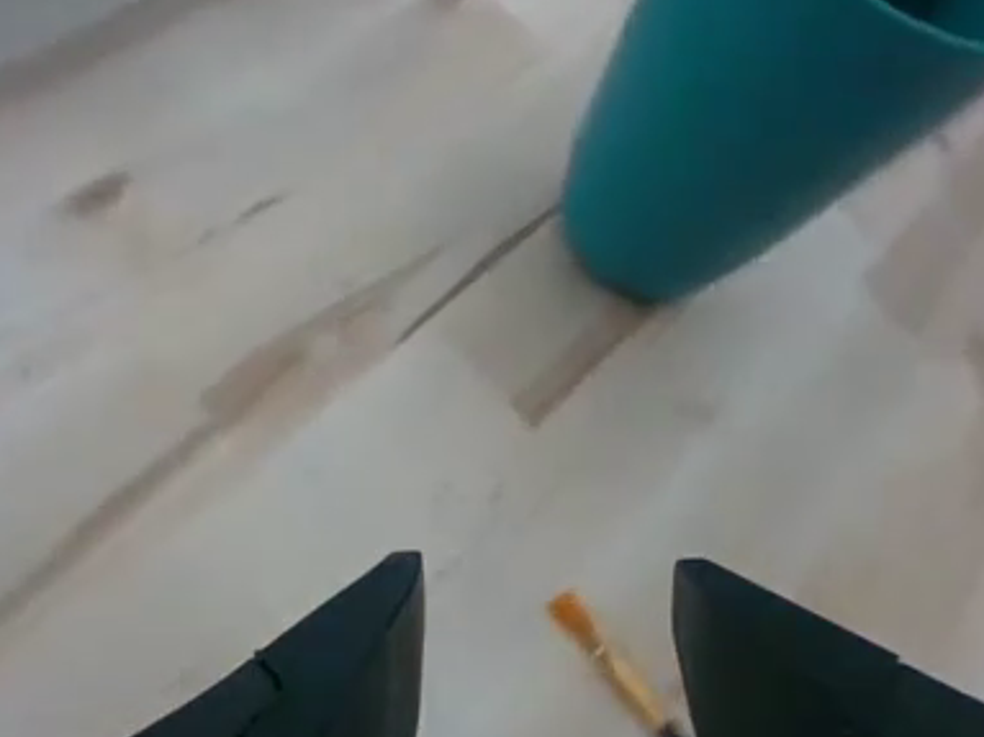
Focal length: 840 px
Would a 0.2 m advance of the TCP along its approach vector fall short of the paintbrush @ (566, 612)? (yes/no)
no

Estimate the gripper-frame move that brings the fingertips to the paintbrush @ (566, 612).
It's 0.5 in right, 2.4 in down and 3.7 in forward.

